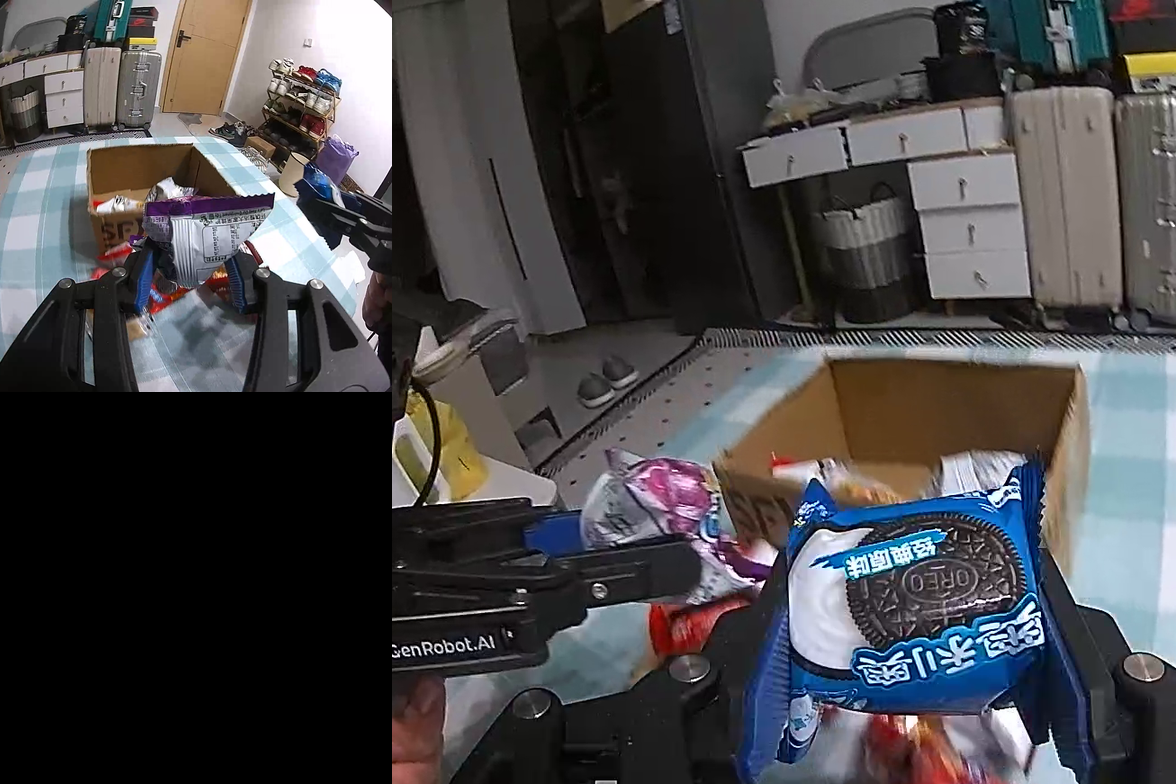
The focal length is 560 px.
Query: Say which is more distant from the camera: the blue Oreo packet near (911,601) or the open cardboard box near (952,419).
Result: the open cardboard box
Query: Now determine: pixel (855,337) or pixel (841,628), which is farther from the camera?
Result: pixel (855,337)
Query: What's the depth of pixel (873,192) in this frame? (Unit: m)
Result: 2.234 metres
